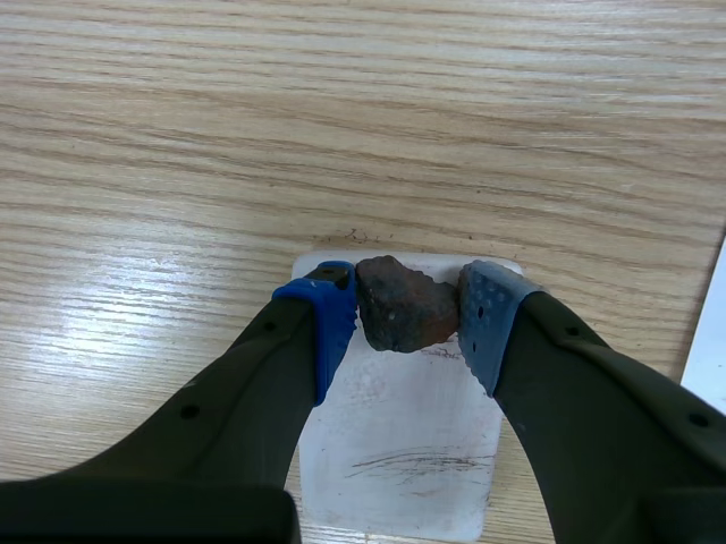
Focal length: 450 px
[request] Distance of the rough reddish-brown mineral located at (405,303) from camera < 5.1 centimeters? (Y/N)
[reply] N.
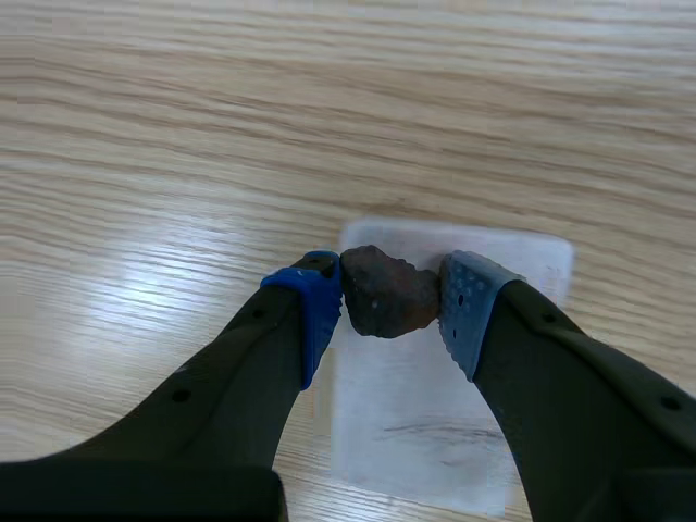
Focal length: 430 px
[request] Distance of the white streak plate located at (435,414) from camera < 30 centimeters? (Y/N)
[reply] Y.
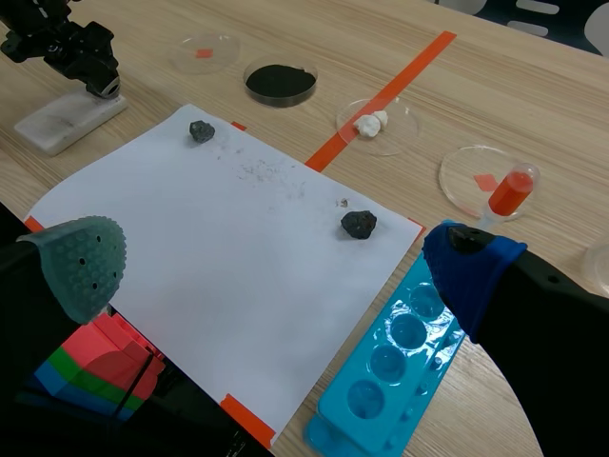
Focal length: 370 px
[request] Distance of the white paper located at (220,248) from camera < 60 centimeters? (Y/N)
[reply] Y.
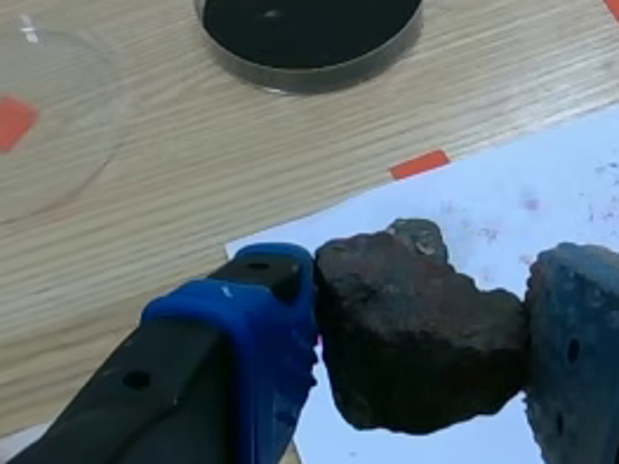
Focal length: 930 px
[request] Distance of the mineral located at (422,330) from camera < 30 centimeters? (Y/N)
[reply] Y.
